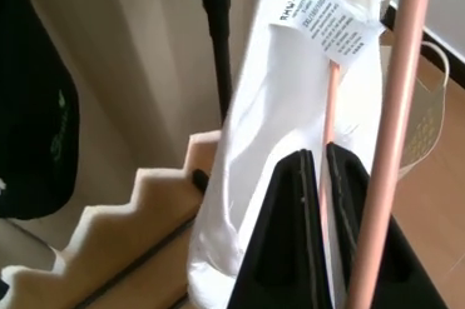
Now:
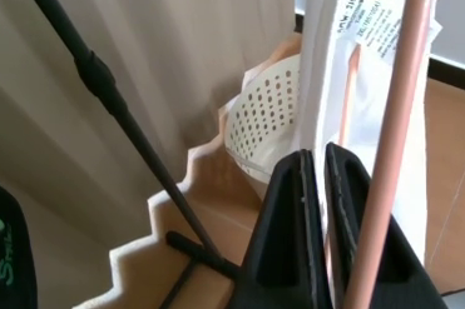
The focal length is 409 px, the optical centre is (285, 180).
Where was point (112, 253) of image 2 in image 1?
[139, 171]
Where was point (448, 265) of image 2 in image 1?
[449, 299]
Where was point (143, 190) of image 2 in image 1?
[192, 126]
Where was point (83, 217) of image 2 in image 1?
[129, 126]
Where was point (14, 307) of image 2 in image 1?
[58, 184]
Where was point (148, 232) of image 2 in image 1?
[180, 165]
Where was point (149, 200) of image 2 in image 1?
[192, 137]
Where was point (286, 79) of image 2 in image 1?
hidden
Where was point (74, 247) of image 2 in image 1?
[111, 151]
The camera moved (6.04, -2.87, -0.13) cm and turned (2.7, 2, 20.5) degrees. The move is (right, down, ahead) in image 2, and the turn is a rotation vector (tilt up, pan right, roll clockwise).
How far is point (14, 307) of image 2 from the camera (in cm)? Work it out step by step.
Same point in image 1: (58, 184)
Lens distortion: small
Without the rotation = (58, 184) rotated by (-2.7, -2, -20.5) degrees = (58, 287)
Disparity in x = 58 - 14 = 44 px
Pixels from centre = 58 - 285 = -227 px
Depth = (focal length × move right - pixels from centre × move ahead) / disparity = (409 × 6.04 - (-227) × (-0.13)) / 44 = (2470.36 - 29.51) / 44 = 2440.85 / 44 = 55.5 cm
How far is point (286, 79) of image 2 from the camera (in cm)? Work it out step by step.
Same point in image 1: hidden, so can't triangulate
Estimated depth ≈ 116.5 cm
